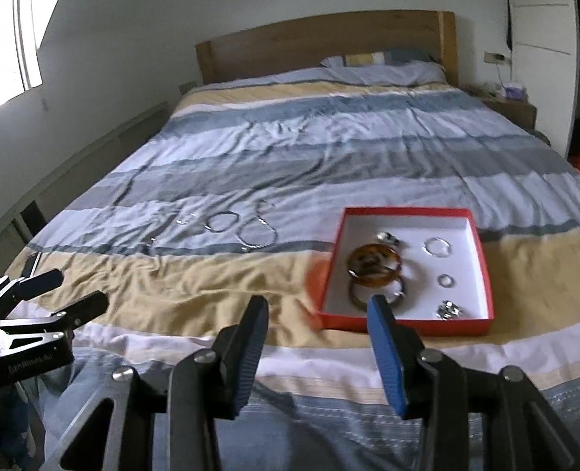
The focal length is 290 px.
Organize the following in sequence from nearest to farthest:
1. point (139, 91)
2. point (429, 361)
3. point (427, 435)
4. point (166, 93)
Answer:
1. point (427, 435)
2. point (429, 361)
3. point (139, 91)
4. point (166, 93)

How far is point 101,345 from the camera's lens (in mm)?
352

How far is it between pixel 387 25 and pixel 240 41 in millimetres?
1024

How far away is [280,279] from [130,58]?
2.191m

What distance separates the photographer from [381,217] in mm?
440

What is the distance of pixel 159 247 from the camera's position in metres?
0.528

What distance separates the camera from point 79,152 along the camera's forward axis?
1346 mm

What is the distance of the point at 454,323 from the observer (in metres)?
0.258

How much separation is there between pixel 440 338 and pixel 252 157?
67.5 cm

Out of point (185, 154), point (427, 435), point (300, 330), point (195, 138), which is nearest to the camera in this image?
point (427, 435)

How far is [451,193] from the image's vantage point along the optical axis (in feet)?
1.540

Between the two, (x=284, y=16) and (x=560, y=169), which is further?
(x=284, y=16)

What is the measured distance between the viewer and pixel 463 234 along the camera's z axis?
0.390 meters

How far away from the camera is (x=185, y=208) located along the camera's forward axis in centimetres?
62.6

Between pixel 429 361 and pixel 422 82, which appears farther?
pixel 422 82

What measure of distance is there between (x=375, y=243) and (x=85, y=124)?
1858 mm

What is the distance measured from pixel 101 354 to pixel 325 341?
0.306 m

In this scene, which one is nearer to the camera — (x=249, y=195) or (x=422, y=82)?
(x=249, y=195)

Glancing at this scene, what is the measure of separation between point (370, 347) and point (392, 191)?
0.332 meters

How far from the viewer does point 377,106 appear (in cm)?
104.2

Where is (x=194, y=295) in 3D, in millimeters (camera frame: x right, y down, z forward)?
(-141, 88, 400)

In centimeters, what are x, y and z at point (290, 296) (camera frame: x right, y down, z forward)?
(0.0, 8.1, 37.4)

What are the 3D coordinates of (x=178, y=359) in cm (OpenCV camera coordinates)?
(-13.7, 14.9, 30.2)
